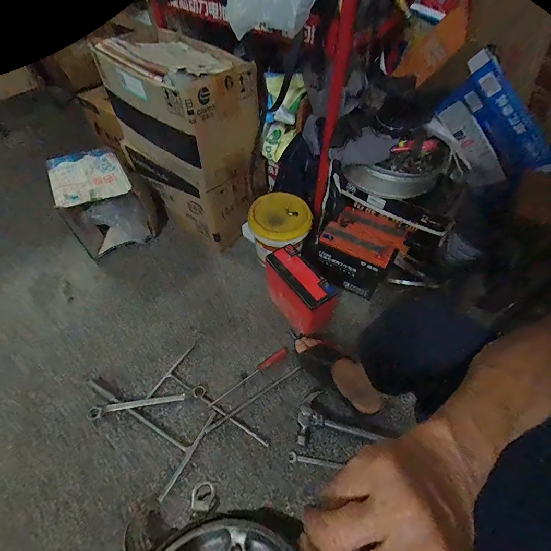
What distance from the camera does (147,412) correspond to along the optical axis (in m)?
0.67

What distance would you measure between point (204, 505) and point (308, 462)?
0.45 meters

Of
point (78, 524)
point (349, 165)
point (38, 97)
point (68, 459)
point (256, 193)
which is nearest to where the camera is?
point (78, 524)

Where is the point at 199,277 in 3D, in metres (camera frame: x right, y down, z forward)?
(-0.238, 0.006, 0.923)

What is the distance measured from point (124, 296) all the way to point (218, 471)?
536 mm

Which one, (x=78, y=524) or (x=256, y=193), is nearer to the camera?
(x=78, y=524)

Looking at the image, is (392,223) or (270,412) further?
(392,223)

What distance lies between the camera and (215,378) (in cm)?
71.9

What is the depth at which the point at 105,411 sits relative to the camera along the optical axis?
26.22 inches

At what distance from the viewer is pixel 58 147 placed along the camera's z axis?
1499 mm

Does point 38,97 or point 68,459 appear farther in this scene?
point 38,97

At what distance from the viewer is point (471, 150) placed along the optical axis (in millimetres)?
726

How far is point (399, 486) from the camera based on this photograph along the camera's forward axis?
0.490 ft

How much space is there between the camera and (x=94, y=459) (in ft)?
2.03

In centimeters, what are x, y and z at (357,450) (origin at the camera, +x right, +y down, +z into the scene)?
(16.9, 36.2, 61.4)

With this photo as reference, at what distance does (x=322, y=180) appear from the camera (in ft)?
2.72

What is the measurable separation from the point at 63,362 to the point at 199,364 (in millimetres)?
351

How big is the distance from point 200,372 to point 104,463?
0.834ft

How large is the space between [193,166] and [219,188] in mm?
87

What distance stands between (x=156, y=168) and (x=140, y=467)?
0.78 m

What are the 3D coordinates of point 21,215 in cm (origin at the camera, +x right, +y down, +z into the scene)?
(-119.3, -28.3, 139.2)

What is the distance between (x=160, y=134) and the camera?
0.75 metres

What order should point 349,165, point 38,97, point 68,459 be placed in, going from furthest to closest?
1. point 38,97
2. point 349,165
3. point 68,459
